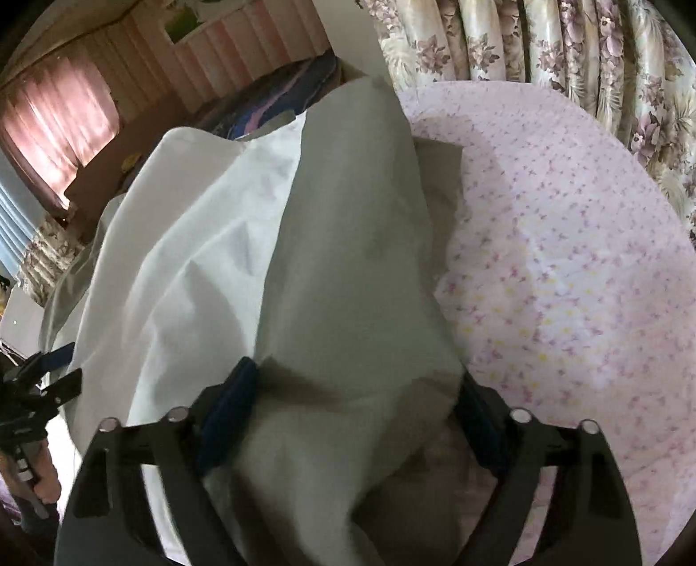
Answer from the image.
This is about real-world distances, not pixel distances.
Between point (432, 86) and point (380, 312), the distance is 34.8 centimeters.
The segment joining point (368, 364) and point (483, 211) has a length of 12.1 centimeters.
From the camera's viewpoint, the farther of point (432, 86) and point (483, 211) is point (432, 86).
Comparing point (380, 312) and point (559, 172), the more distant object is point (559, 172).
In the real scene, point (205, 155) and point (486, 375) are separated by 28.7 centimeters, point to point.
